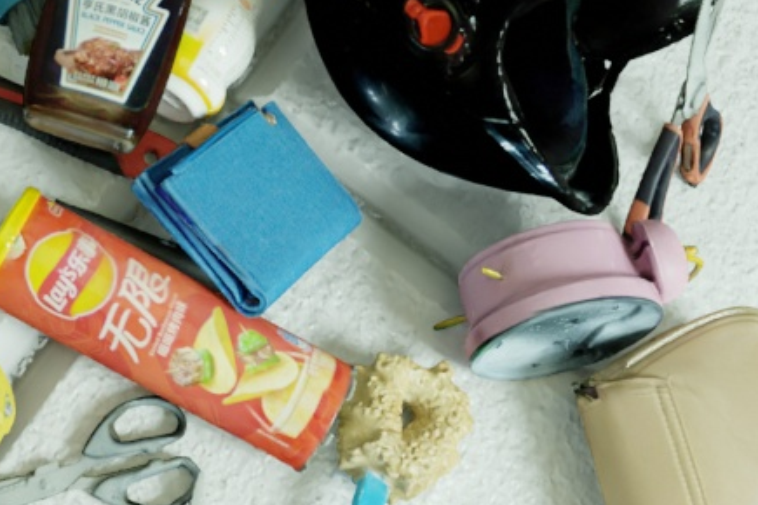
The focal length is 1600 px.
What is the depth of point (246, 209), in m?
0.908
